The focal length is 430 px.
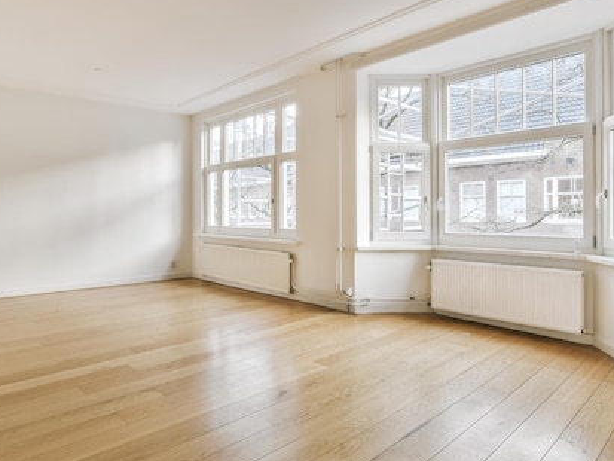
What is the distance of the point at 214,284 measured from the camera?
6.53 metres

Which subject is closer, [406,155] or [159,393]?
[159,393]

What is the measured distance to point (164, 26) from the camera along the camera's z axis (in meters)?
3.73

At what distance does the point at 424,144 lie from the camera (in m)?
4.30

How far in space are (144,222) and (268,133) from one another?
7.96 feet

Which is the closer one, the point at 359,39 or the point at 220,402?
the point at 220,402

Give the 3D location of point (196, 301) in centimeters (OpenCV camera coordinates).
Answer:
(-128, 82, 533)

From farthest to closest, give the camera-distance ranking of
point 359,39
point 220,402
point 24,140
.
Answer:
point 24,140
point 359,39
point 220,402

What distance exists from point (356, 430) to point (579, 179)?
8.91ft

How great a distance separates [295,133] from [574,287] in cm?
341

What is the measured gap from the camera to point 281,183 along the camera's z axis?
553 cm

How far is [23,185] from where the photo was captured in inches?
229

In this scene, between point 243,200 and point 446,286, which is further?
point 243,200

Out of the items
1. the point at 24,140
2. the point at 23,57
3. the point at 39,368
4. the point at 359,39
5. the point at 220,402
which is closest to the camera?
the point at 220,402

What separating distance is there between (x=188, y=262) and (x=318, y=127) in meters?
3.61

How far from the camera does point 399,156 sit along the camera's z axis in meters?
4.41

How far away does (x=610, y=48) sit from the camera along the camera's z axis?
3080mm

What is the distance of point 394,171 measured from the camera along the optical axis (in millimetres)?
4424

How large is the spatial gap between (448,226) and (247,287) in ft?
9.69

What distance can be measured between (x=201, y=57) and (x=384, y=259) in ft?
9.21

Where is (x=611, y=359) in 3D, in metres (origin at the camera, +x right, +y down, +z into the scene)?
(2.20, 0.92, 2.96)

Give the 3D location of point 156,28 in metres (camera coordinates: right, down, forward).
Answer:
(-1.29, -1.76, 3.80)

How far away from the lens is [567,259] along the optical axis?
331cm
